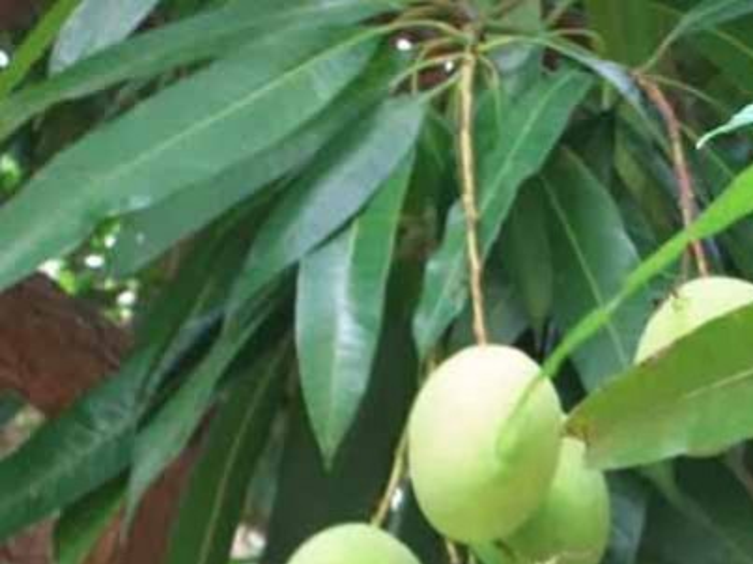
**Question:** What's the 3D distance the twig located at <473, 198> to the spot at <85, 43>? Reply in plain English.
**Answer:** As the crow flies, the twig located at <473, 198> to the spot at <85, 43> is 0.29 m.

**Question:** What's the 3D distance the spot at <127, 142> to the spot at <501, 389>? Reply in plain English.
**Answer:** As the crow flies, the spot at <127, 142> to the spot at <501, 389> is 0.32 m.

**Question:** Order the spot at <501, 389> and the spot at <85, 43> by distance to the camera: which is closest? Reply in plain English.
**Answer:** Between the spot at <501, 389> and the spot at <85, 43>, the one closer to the camera is the spot at <501, 389>.

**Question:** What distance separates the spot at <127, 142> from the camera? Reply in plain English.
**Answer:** Seen from the camera, the spot at <127, 142> lies at a depth of 1.69 m.

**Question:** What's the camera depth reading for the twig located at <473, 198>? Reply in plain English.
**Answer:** The picture puts the twig located at <473, 198> at a depth of 1.63 m.

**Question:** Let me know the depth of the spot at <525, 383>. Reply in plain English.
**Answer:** The z-distance from the camera to the spot at <525, 383> is 1.45 m.

